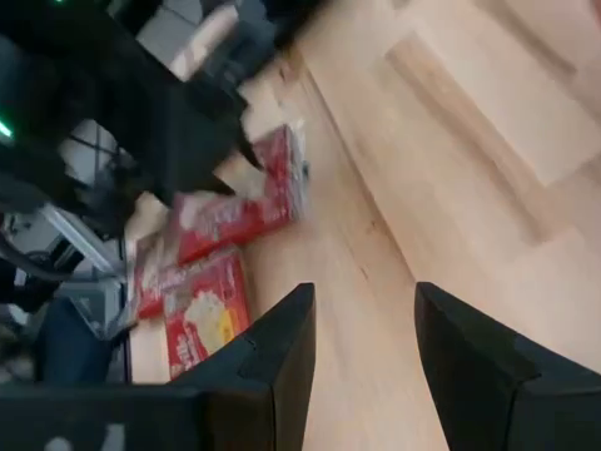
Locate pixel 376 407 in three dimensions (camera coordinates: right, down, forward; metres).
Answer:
(0.048, 0.114, 0.250)

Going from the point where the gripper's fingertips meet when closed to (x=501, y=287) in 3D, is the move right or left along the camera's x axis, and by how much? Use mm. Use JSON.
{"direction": "right", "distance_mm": 95}

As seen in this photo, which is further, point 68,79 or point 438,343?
point 68,79

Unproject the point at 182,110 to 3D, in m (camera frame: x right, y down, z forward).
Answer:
(-0.071, -0.070, 0.254)

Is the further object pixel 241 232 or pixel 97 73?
pixel 241 232

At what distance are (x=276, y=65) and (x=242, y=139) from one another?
0.520 feet

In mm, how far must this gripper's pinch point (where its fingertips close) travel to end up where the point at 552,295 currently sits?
150

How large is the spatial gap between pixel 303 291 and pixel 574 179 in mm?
193

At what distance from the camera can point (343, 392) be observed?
0.882ft

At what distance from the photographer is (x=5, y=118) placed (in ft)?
0.649

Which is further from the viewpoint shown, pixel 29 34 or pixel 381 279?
pixel 381 279

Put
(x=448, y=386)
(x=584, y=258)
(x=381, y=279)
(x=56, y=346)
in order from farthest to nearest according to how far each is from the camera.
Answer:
1. (x=56, y=346)
2. (x=381, y=279)
3. (x=584, y=258)
4. (x=448, y=386)

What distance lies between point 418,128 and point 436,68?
5.0cm

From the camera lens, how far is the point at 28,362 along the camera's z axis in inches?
51.78

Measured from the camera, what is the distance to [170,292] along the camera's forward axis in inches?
16.53

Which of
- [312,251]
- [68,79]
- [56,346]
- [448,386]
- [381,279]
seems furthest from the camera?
[56,346]

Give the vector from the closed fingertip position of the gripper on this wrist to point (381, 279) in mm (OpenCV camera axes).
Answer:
(37, 18, 169)

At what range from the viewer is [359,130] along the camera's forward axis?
33.4cm

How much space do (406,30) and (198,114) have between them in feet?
0.645

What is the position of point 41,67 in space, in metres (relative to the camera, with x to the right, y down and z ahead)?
(-0.131, -0.081, 0.216)

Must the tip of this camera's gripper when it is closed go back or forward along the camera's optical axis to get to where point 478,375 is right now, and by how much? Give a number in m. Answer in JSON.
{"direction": "back", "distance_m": 0.039}

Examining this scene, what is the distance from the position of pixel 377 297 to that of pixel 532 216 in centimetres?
11.0

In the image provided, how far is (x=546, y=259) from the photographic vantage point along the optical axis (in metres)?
0.210

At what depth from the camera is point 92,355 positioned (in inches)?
48.74

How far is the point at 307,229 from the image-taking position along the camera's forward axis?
0.340 metres

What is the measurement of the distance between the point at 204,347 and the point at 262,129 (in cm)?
22.2

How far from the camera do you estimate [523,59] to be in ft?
0.837
